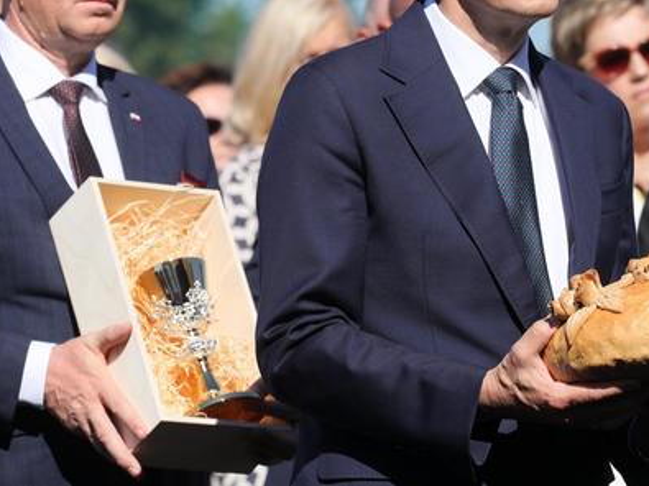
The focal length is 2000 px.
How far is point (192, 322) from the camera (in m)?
4.52
